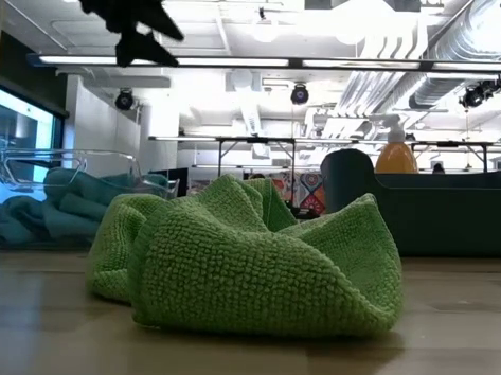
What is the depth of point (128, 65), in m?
0.57
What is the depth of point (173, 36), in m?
0.48
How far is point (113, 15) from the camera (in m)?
0.48
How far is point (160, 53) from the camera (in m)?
0.53
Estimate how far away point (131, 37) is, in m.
0.53
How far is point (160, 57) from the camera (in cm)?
52.5
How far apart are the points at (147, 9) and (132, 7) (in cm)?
2.4
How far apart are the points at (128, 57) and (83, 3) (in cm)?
8.6
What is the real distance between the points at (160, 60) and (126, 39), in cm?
6.2
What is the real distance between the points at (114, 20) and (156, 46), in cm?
6.3
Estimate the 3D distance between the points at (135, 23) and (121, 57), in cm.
5.8
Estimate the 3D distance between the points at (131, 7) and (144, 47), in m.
0.08
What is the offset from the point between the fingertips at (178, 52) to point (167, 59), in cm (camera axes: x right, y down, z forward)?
-2.1, 0.4, 1.8
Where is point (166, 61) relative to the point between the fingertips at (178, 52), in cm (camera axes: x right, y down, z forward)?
-2.3, 0.8, 1.6
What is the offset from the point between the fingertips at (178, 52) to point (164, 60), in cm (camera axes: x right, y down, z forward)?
-2.6, 0.6, 1.6
